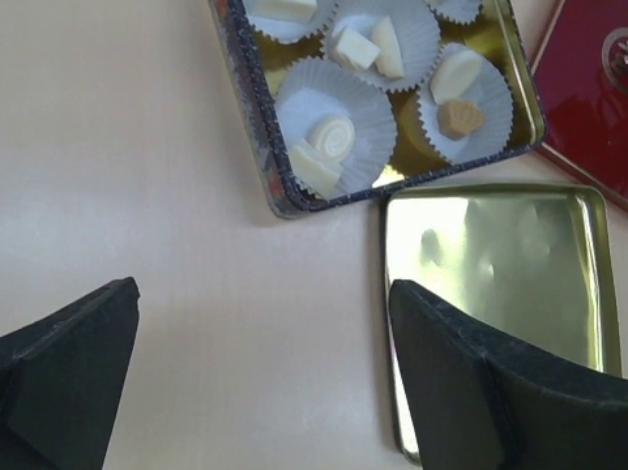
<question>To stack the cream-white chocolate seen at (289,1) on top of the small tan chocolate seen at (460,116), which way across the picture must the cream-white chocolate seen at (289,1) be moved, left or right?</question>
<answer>right</answer>
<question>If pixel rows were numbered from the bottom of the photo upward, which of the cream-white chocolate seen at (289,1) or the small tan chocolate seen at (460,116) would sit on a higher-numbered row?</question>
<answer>the cream-white chocolate</answer>
